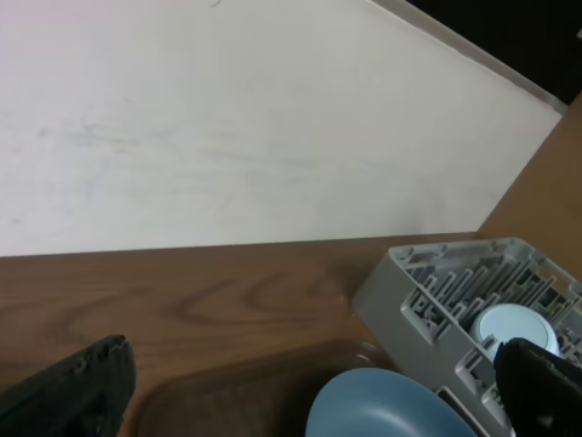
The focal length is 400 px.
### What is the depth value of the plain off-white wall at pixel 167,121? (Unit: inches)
Its depth is about 17.0 inches.

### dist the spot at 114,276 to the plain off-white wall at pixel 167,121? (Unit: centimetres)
Around 18.1 centimetres, point to point.

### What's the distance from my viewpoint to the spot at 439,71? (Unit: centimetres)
Maybe 60.3 centimetres.

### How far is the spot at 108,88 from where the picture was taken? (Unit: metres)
Approximately 0.383 metres.

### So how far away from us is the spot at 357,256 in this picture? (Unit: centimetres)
The camera is 69.8 centimetres from the spot at 357,256.

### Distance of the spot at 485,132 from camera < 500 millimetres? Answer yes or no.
No.

